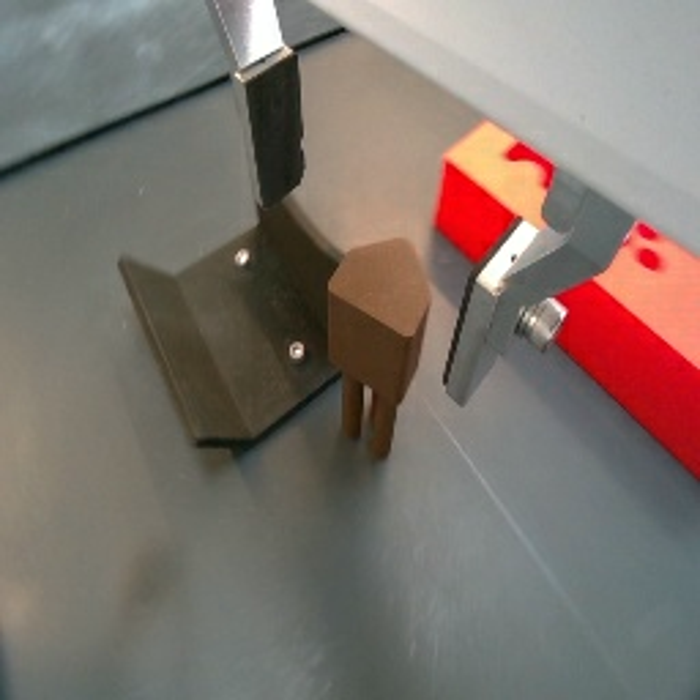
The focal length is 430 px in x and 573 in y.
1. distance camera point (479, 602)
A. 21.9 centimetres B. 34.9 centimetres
A
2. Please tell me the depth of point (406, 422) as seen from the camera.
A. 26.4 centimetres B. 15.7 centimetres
A
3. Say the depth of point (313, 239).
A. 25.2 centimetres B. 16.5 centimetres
A
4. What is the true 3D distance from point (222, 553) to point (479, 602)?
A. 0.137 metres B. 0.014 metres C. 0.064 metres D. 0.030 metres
A
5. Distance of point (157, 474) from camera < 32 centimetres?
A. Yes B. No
A
